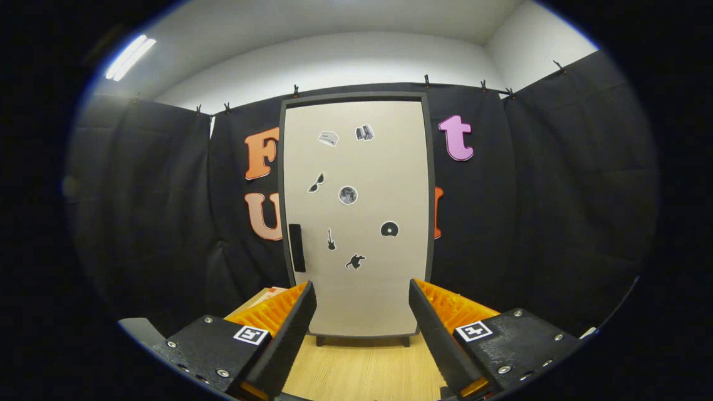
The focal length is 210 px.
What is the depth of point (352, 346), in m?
0.561
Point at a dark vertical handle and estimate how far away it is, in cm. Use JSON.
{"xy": [296, 247], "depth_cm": 44.7}
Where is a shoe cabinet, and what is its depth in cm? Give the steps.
Pixel: (357, 215)
Edges: (278, 213), (435, 218)
Size in the image = √((435 - 278)² + (218 - 213)²) = 157 px
Actual size ≈ 36.3 cm
Distance from the camera = focal length × actual size / size in the image = 210 × 36.3 / 157 = 48.6 cm
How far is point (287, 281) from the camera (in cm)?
100.6
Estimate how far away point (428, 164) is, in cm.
43.2
